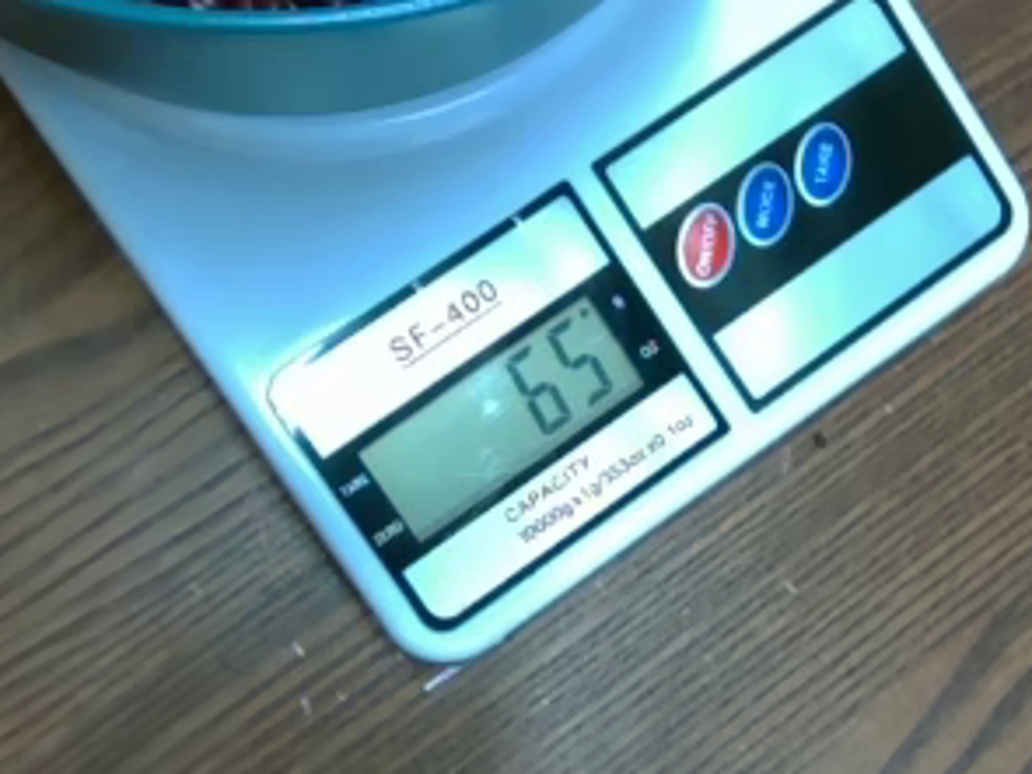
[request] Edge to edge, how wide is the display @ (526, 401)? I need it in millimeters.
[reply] It measures about 20 millimeters.
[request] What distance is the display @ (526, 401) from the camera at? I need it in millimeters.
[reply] 209 millimeters, roughly.
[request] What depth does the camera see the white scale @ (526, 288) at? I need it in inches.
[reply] About 8.2 inches.
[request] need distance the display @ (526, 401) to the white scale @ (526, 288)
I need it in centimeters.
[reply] 2.1 centimeters or so.
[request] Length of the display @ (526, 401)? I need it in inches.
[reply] That's around 2.0 inches.
